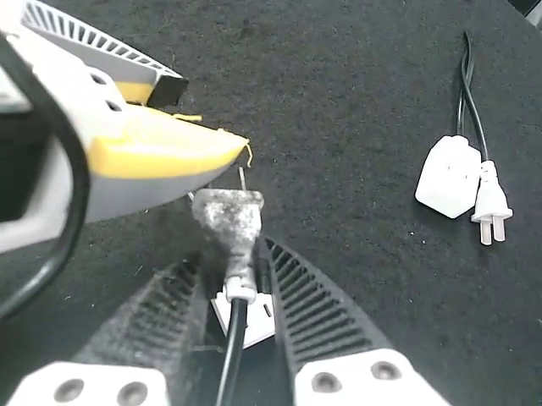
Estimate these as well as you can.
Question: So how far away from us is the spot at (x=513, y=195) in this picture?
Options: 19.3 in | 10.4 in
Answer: 10.4 in

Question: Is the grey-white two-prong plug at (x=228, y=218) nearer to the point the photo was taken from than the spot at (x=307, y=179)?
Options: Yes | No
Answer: Yes

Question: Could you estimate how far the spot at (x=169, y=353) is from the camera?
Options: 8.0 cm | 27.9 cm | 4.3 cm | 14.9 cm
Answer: 8.0 cm

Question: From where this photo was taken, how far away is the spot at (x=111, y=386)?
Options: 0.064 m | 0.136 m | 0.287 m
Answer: 0.064 m

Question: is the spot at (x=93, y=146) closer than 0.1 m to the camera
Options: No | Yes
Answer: Yes

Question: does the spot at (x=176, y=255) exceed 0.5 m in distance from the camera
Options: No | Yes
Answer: No

